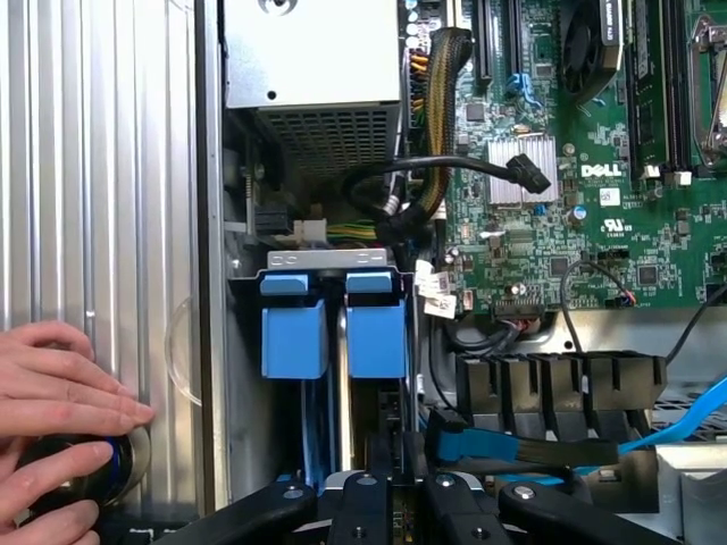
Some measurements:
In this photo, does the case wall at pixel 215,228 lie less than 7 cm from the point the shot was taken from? nope
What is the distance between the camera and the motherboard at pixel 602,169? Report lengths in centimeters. roughly 29.7 cm
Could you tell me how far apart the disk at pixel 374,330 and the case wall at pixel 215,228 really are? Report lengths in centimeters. roughly 6.7 cm
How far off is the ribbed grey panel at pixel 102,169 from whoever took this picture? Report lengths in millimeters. roughly 336 mm
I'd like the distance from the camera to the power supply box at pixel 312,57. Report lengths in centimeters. roughly 15.8 cm
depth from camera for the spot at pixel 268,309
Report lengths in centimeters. roughly 16.5 cm
